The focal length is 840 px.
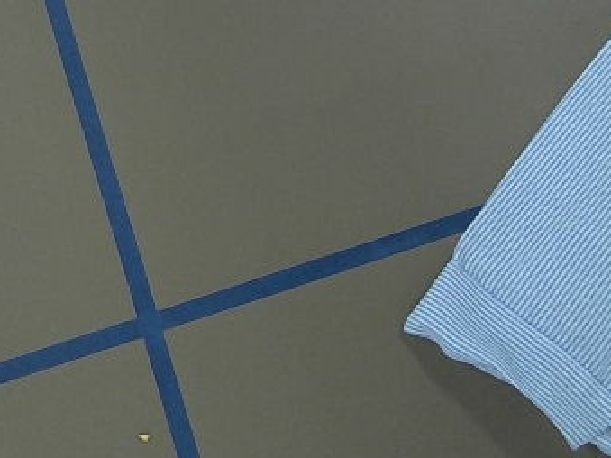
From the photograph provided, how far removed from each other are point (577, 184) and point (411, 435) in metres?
0.148

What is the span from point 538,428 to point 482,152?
0.447ft

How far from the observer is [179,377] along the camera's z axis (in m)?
0.408

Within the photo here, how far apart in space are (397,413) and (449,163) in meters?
0.126

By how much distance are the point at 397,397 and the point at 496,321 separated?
0.197 ft

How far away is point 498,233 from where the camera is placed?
422mm

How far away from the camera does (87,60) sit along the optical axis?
422 millimetres

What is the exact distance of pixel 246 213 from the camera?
419mm

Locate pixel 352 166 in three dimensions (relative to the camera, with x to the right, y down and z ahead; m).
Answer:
(0.024, -0.032, 0.424)

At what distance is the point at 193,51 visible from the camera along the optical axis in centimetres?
42.6

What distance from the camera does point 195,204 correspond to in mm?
418

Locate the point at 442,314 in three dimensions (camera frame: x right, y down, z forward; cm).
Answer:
(6.5, 4.1, 40.9)

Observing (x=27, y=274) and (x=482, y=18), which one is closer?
(x=27, y=274)

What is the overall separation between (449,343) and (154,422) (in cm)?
14.5

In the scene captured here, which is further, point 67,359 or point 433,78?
point 433,78

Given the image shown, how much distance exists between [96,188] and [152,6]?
3.93 inches

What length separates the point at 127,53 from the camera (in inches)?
16.69

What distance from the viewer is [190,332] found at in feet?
1.348

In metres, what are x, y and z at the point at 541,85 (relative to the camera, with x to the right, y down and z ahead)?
(0.122, -0.074, 0.435)

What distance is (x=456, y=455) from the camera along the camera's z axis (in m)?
0.412
